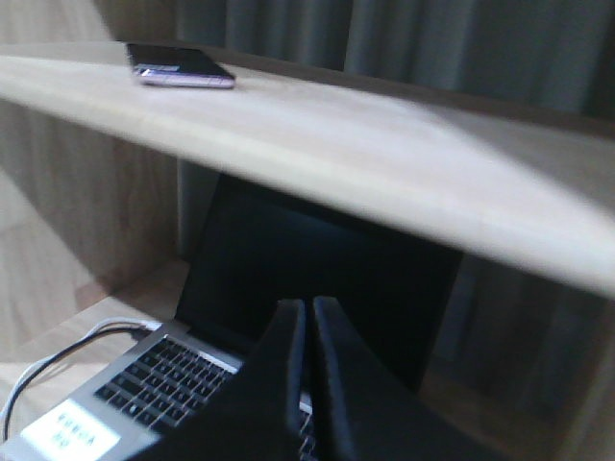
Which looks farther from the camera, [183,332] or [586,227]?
[183,332]

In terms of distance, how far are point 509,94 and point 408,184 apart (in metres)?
0.37

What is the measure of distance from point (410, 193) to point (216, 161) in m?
0.11

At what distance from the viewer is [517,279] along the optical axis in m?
0.55

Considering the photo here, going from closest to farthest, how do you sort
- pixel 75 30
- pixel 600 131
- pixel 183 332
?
pixel 600 131, pixel 75 30, pixel 183 332

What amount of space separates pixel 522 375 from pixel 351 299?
24.5cm

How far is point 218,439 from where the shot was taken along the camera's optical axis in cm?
6.1

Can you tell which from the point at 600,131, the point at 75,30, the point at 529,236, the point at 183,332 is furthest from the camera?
the point at 183,332

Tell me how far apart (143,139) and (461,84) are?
15.25 inches

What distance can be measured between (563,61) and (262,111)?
14.06 inches

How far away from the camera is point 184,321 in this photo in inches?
23.59

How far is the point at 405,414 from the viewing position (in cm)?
7.1

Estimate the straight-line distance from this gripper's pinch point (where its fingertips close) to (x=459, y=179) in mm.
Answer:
157

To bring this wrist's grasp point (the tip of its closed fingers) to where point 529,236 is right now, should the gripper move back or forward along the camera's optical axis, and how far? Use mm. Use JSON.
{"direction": "forward", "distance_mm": 81}

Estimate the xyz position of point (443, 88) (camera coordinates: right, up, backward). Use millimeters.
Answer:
(144, 138, -521)

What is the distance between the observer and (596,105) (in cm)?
50.2

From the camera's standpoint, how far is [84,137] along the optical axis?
540mm

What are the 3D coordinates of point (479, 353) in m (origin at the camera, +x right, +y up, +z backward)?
(0.212, -0.173, -0.602)

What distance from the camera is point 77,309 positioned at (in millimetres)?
607

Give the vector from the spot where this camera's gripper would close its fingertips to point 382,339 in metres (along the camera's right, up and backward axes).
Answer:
(0.077, -0.102, -0.388)

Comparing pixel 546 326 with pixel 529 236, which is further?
pixel 546 326

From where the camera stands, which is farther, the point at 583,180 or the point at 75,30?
the point at 75,30

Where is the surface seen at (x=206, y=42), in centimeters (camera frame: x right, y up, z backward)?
(-14.4, 23.8, -65.7)

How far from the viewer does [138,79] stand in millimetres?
358

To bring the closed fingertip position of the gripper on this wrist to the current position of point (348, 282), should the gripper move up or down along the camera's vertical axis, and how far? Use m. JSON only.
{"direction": "down", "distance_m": 0.044}

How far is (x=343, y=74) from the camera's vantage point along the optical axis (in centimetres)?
55.2

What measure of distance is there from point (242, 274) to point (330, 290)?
0.371 ft
